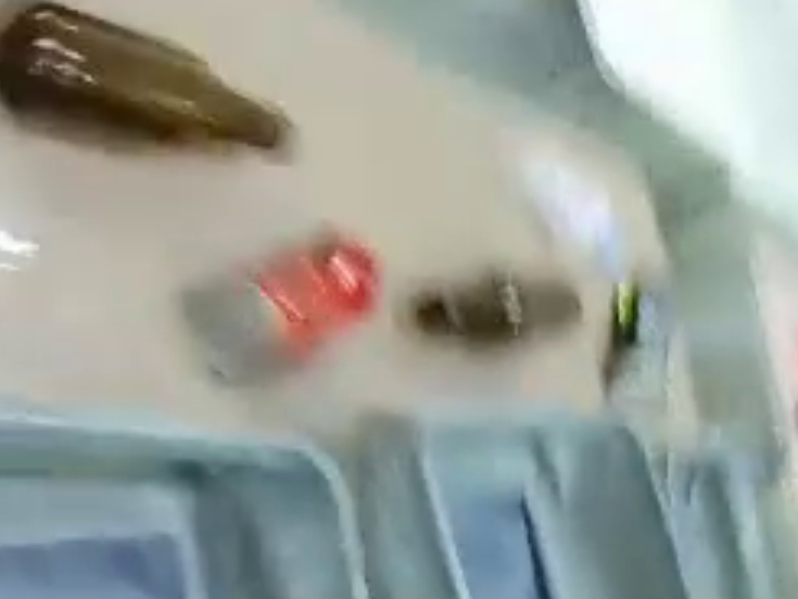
[request] What's the minimum gripper opening that fits around the red can at [265, 317]?
(A) 10 centimeters
(B) 5 centimeters
[reply] B
[request] Range to the red can at [265, 317]?
(A) 58 centimeters
(B) 90 centimeters
(C) 220 centimeters
(D) 141 centimeters
[reply] A
